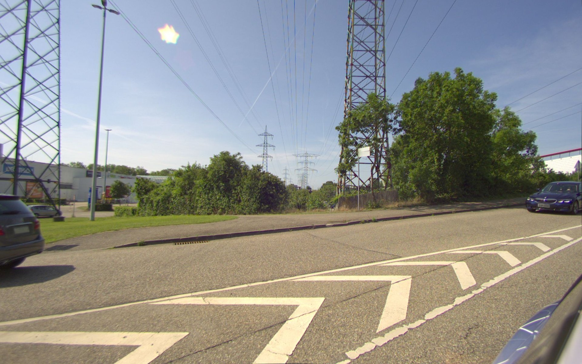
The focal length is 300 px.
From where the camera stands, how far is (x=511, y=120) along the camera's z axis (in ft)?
88.2

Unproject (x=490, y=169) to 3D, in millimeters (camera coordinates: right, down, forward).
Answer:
(15137, -626, 22393)

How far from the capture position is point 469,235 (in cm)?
836

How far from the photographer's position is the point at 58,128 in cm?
2998

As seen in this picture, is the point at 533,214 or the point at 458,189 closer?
the point at 533,214

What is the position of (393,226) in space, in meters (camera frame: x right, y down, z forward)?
(3.72, 1.61, 10.51)

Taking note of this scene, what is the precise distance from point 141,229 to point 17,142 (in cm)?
2317

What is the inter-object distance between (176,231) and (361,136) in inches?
481

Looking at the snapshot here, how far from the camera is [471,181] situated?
20.5 meters

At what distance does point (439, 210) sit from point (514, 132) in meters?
17.8

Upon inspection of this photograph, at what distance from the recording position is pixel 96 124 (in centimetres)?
2086

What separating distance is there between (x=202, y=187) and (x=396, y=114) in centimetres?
1523

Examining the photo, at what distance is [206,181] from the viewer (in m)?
23.7

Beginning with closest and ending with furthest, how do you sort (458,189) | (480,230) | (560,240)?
1. (560,240)
2. (480,230)
3. (458,189)

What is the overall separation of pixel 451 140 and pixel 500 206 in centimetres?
521

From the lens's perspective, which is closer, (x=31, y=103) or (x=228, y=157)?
(x=228, y=157)

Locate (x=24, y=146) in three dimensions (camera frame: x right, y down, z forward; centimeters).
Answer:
(-2635, -305, 3017)

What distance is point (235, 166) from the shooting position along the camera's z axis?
2236 centimetres

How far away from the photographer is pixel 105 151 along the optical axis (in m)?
59.4

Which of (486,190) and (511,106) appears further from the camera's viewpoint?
(511,106)

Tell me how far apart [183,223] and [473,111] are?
17050mm

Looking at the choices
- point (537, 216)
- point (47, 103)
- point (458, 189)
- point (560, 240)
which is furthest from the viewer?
point (47, 103)

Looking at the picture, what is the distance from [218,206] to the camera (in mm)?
22707
